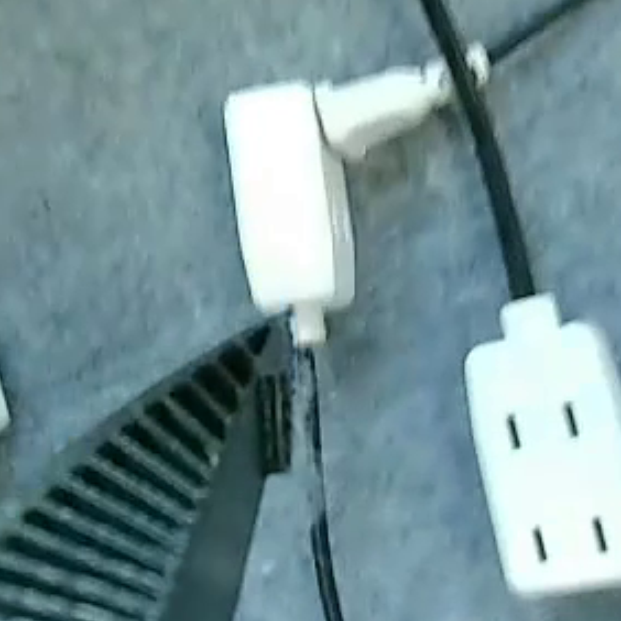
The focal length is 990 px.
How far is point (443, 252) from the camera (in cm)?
25.0
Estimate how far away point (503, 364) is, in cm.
22.1
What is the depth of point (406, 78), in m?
0.25
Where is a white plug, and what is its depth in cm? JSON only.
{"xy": [564, 476], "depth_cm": 20.8}
